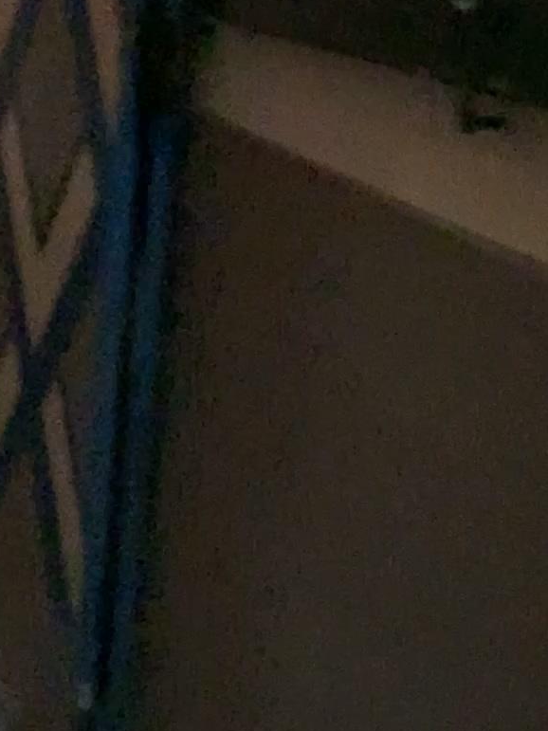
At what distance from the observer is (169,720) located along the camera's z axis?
1.87 meters

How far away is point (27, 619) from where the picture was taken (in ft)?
6.80

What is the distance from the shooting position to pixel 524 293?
124cm

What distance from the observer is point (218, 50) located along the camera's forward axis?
1.64 m

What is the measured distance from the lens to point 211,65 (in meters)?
1.65

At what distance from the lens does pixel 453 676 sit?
1.36 meters

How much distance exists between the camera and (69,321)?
1.79 m

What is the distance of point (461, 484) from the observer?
133 cm

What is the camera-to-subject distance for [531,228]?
1.24m
